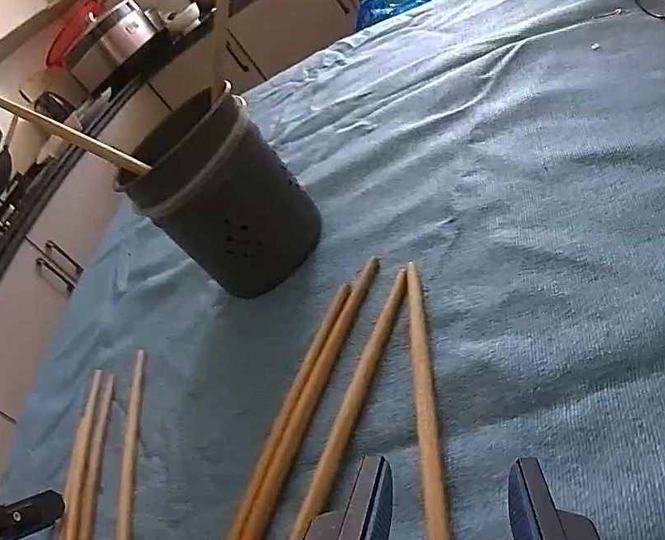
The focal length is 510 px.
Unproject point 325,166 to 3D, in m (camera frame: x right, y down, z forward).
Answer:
(-0.007, -0.071, 0.346)

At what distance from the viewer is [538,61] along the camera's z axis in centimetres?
29.7

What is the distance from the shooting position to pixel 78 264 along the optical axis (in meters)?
1.200

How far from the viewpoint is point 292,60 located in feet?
4.904

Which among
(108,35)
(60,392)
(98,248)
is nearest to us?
(60,392)

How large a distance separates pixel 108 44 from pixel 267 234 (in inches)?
62.77

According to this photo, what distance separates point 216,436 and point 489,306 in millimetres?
145

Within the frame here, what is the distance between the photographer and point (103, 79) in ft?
5.104

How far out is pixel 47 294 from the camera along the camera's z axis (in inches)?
43.14

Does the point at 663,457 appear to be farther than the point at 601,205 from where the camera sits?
No

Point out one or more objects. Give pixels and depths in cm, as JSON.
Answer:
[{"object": "holder", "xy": [242, 214], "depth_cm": 26.0}]

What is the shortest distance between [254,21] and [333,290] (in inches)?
55.52

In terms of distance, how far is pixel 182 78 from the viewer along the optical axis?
1.576m

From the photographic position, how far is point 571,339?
0.527 ft

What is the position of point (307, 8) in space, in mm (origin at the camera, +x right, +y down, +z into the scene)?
(-109, -767, 1362)

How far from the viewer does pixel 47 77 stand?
1.780 metres

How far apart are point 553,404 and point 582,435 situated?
0.016 metres

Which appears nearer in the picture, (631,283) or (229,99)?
(631,283)
